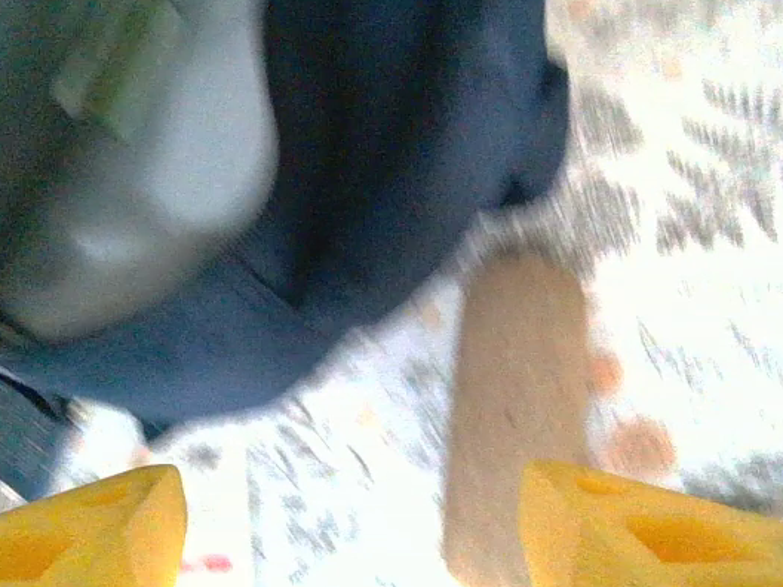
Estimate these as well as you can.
Relative to the jaws, the side-to-side position of the navy bag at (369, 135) is 0.6 centimetres right.
Taken left-right from the claw, the tan case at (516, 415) is located 8.2 centimetres right.
The remaining forward travel before the fingers are even with the tan case is 14.8 centimetres.
